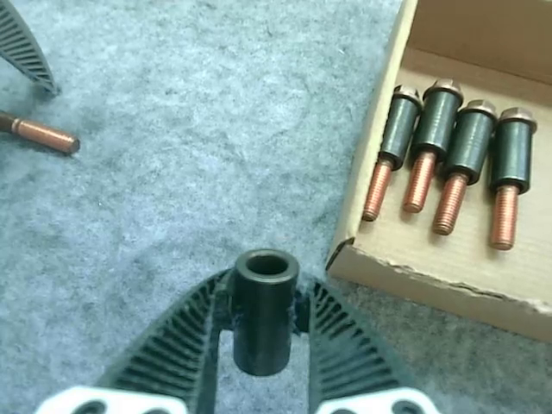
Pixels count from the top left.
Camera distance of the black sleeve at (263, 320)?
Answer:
11.2 centimetres
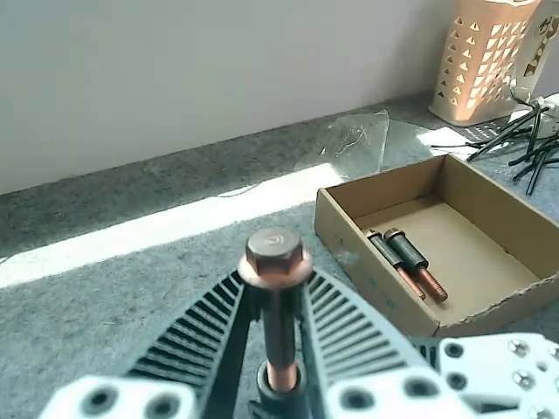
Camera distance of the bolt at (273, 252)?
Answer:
10.1 centimetres
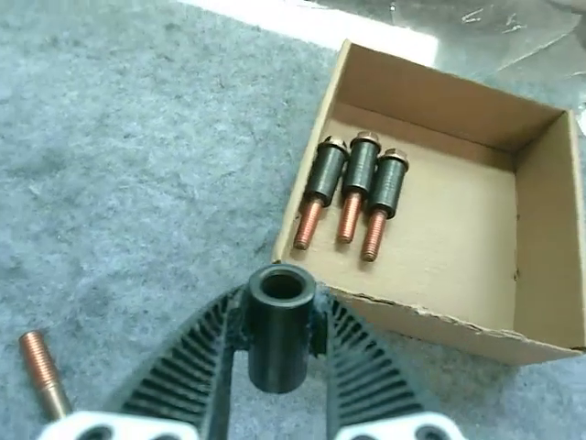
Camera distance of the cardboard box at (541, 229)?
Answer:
24.3 centimetres
